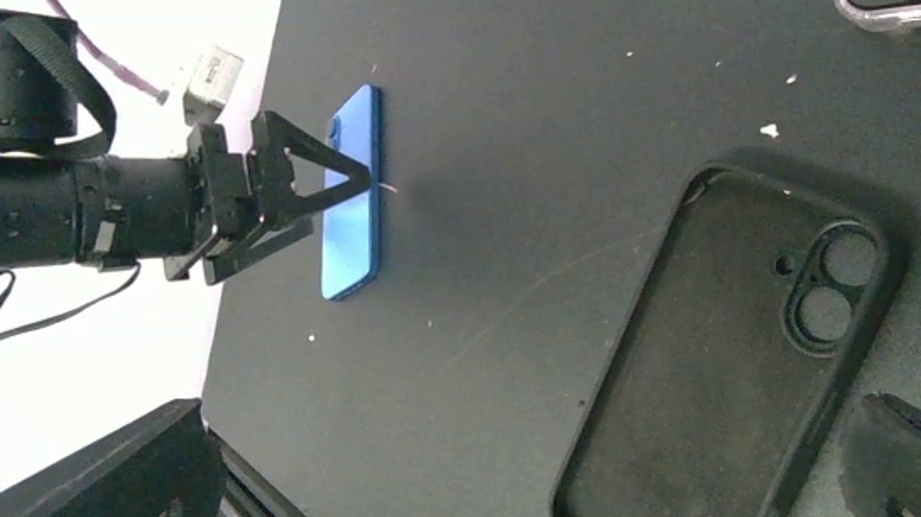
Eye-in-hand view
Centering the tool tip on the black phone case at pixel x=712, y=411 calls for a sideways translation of six centimetres to the right.
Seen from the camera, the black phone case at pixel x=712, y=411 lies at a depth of twenty-two centimetres.
